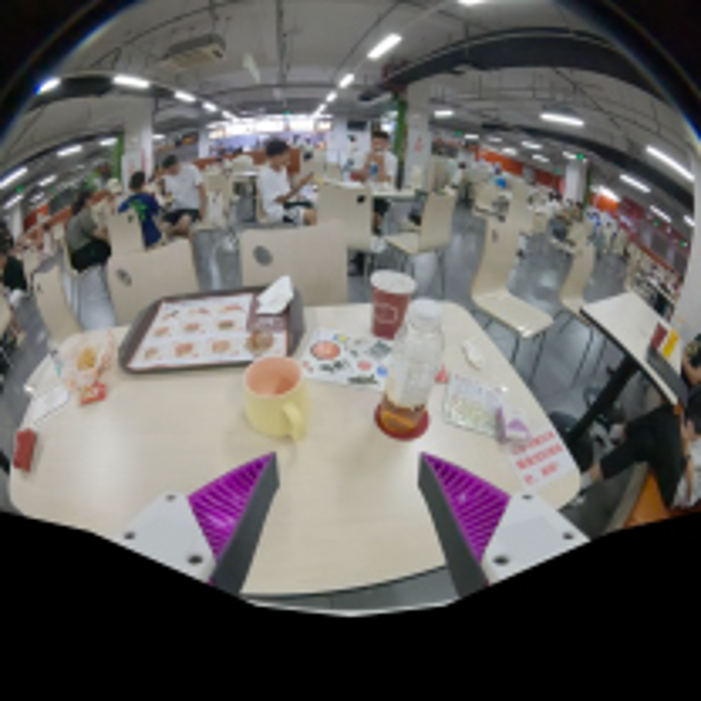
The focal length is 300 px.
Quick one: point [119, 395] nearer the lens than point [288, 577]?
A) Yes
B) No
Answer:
B) No
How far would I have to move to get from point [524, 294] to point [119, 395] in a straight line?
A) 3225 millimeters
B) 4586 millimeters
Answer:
A) 3225 millimeters
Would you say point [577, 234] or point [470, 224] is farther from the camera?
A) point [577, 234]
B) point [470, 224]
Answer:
B) point [470, 224]
